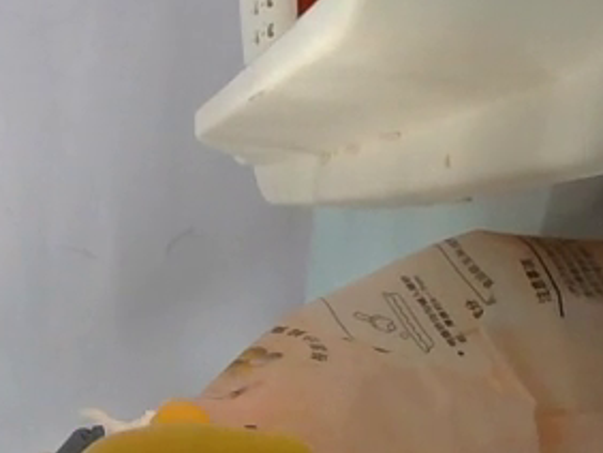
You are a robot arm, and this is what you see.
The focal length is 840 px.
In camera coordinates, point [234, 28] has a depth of 751 mm.
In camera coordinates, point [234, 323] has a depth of 874 mm.
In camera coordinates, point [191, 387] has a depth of 893 mm.
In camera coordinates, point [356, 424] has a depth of 224 mm.
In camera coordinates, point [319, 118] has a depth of 272 mm.
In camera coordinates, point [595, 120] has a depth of 188 mm.
